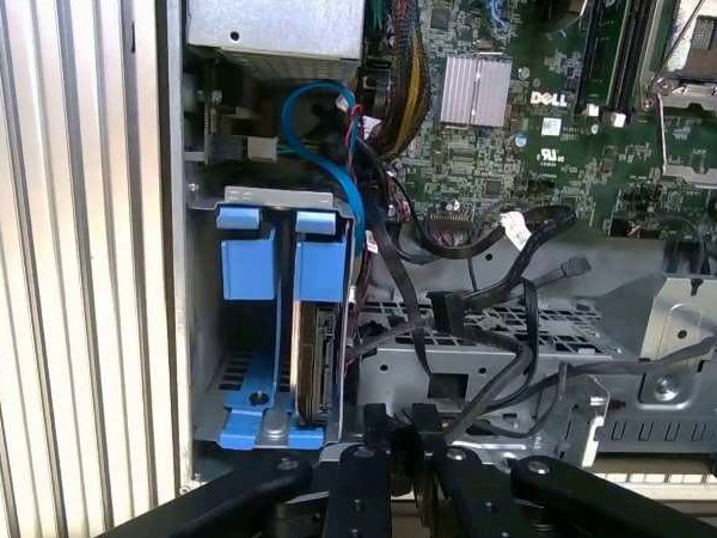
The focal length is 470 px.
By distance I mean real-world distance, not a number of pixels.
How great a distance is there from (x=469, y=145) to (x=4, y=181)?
12.91 inches

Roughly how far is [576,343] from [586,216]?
10.0cm

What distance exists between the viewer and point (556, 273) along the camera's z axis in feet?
1.162

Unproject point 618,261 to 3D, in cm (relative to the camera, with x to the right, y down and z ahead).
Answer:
(20.5, -0.6, 37.0)

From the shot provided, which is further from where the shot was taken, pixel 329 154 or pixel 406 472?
pixel 329 154

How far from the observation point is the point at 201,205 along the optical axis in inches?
7.73

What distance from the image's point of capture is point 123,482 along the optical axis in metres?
0.403

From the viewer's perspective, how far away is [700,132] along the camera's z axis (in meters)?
0.337

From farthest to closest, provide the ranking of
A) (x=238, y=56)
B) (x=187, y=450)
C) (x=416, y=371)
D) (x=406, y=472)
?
(x=416, y=371) → (x=187, y=450) → (x=238, y=56) → (x=406, y=472)

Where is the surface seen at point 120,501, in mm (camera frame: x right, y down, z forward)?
(-209, 203, 407)

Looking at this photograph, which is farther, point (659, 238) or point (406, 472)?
point (659, 238)

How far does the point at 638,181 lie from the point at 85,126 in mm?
397

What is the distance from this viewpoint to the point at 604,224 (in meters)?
0.351

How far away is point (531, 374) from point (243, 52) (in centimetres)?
22.8

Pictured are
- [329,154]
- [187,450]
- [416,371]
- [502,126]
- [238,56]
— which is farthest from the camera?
[502,126]

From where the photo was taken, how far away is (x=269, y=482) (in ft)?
0.327

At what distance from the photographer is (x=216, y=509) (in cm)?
9.0

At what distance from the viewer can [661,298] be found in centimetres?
28.1

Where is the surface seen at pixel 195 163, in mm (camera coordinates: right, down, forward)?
(-67, -44, 195)

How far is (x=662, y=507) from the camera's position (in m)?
0.088

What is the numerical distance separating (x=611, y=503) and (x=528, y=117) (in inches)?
11.27

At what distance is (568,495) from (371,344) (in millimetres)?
187

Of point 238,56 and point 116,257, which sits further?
point 116,257
